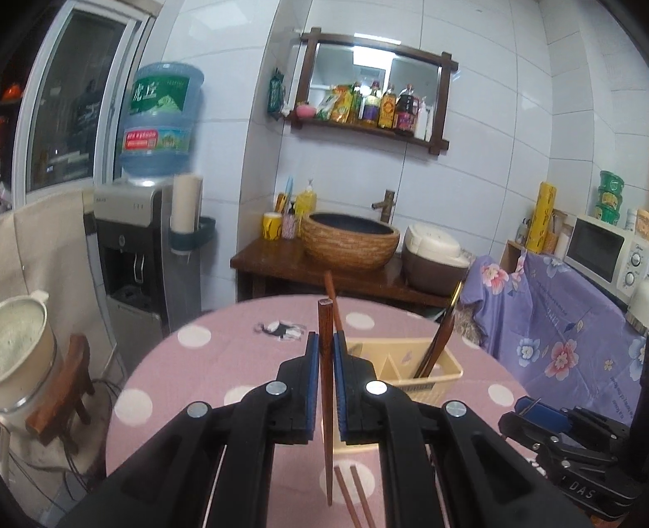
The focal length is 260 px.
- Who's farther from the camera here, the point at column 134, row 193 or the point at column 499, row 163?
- the point at column 499, row 163
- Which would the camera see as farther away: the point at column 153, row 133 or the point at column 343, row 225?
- the point at column 343, row 225
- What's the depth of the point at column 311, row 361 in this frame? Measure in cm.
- around 9.5 centimetres
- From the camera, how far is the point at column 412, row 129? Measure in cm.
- around 95.3 centimetres
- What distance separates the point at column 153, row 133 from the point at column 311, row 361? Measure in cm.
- around 81.3 centimetres
